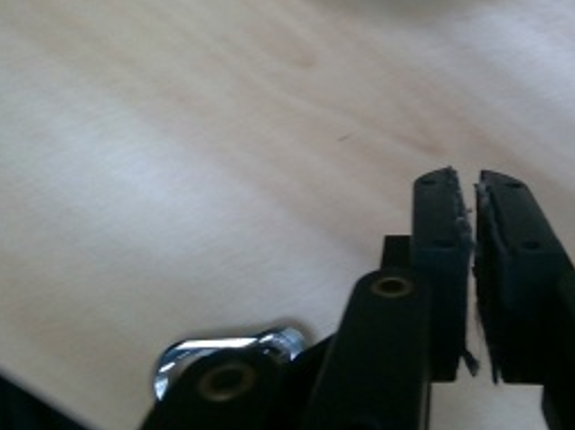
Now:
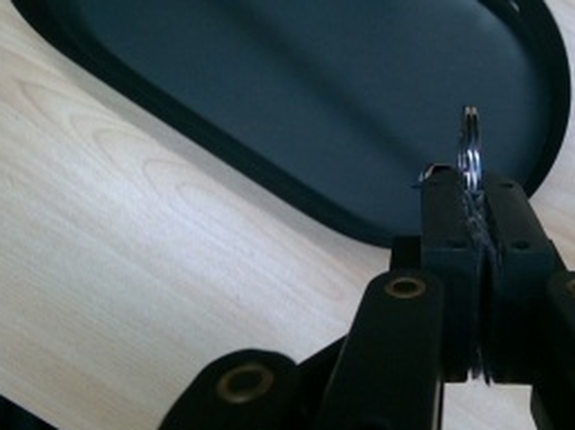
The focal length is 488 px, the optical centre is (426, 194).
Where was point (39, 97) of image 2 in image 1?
out of view
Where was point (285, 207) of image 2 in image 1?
out of view
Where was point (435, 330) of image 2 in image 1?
on the gripper
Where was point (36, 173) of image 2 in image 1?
out of view
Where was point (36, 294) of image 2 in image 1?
out of view
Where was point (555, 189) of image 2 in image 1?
out of view
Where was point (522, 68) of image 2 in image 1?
out of view
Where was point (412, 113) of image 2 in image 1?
out of view
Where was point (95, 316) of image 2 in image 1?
out of view
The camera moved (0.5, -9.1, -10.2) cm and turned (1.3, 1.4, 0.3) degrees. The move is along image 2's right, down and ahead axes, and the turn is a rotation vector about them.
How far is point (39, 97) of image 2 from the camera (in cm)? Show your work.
In image 1: out of view, so can't triangulate
Estimated depth ~ 25.0 cm
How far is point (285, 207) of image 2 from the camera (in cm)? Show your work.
In image 1: out of view, so can't triangulate
Estimated depth ~ 25.6 cm
